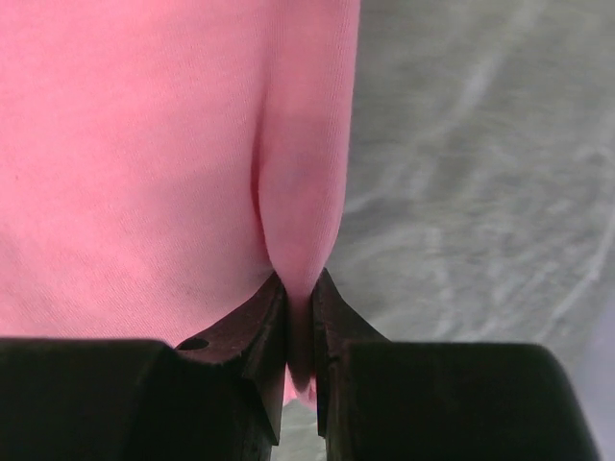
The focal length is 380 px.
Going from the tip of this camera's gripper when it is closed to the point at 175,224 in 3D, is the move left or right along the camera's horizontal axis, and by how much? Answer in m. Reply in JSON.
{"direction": "left", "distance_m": 0.042}

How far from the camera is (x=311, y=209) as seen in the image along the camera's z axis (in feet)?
0.428

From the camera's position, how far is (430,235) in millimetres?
181

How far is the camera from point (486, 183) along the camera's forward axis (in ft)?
0.581

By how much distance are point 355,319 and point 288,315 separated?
0.72 inches

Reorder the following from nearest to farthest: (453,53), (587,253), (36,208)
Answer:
(36,208)
(453,53)
(587,253)

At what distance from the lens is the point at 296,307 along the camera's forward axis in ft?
0.374

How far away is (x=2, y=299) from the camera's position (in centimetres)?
12.1

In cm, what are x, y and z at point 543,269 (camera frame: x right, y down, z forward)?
(14.1, 2.5, 23.2)

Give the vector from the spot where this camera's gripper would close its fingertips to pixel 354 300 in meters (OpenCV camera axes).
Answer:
(0.024, 0.016, 0.036)

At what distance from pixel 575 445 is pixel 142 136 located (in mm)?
117

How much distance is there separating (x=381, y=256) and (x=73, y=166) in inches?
4.96

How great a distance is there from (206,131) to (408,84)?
7.4cm

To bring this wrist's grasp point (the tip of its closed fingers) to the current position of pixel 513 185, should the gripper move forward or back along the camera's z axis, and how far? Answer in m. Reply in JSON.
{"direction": "forward", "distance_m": 0.035}

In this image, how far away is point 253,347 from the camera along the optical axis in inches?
2.89

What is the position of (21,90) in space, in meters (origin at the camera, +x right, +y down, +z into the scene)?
(-0.076, -0.036, 0.097)

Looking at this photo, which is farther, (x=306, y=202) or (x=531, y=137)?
(x=531, y=137)

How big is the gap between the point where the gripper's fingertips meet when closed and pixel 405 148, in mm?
65

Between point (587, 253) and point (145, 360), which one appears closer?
point (145, 360)

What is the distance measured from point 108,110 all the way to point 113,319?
74 millimetres

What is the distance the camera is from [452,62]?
0.455 ft

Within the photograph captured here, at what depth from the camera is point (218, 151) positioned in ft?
0.395

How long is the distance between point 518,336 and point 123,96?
27.9 cm

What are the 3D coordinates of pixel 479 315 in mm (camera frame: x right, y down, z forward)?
(102, 54, 233)

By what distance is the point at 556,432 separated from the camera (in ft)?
0.096

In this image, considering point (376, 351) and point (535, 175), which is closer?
point (376, 351)

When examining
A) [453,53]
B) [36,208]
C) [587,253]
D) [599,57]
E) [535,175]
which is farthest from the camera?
[587,253]
